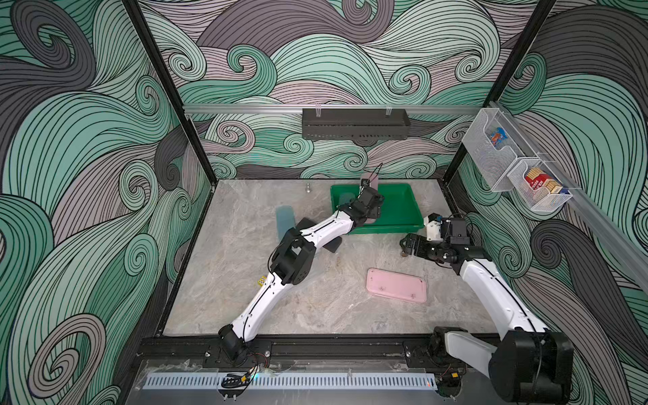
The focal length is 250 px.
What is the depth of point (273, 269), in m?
0.649
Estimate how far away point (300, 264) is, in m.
0.614
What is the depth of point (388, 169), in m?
1.241
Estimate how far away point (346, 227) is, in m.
0.730
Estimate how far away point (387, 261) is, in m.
0.957
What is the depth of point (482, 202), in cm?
101.7
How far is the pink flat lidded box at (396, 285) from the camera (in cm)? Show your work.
Actual span ≈ 21.3 cm
Edges: (365, 279), (427, 291)
Span in the image = √((427 − 365)² + (291 − 279)²) = 63 px
Depth = focal length × actual span ÷ span in the image = 250 × 21.3 ÷ 63 = 84.5 cm
